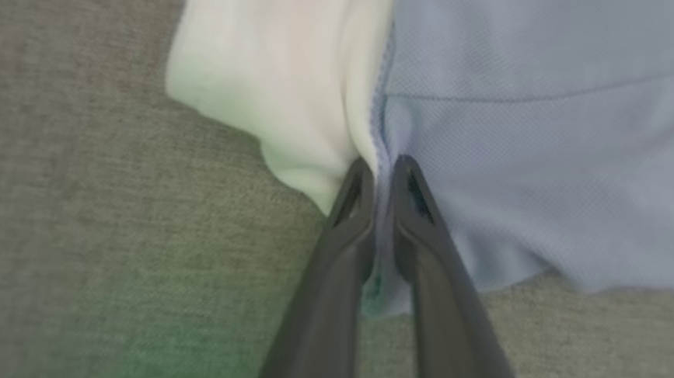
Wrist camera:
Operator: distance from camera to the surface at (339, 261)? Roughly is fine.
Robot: 7 centimeters
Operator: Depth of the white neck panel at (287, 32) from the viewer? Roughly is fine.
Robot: 9 centimeters
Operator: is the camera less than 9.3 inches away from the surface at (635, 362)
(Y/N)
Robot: Y
